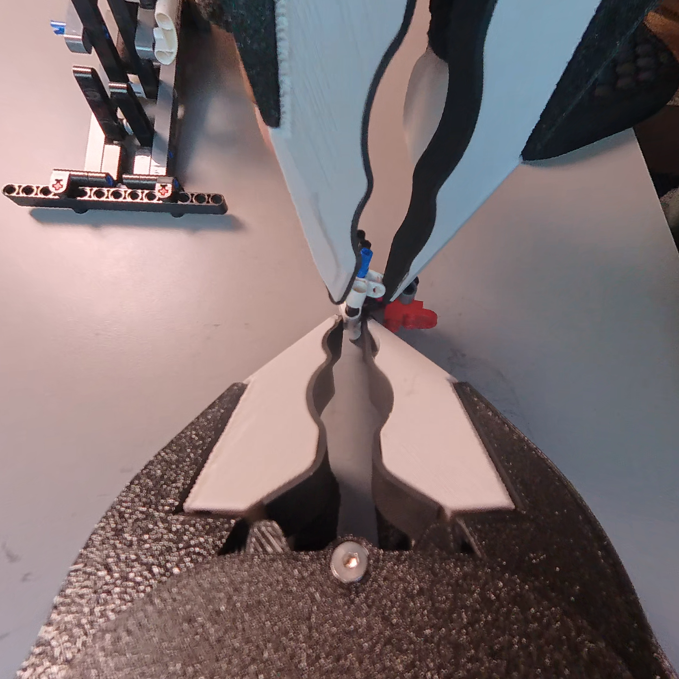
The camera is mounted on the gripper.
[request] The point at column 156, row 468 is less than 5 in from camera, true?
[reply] Yep
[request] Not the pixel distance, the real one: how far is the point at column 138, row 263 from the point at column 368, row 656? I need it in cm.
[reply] 18.9 cm
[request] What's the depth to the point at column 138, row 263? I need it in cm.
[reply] 17.6 cm
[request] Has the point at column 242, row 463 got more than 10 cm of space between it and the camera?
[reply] Nope
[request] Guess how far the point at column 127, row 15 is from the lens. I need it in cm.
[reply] 17.1 cm
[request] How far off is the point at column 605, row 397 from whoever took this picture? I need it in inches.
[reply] 6.3 in
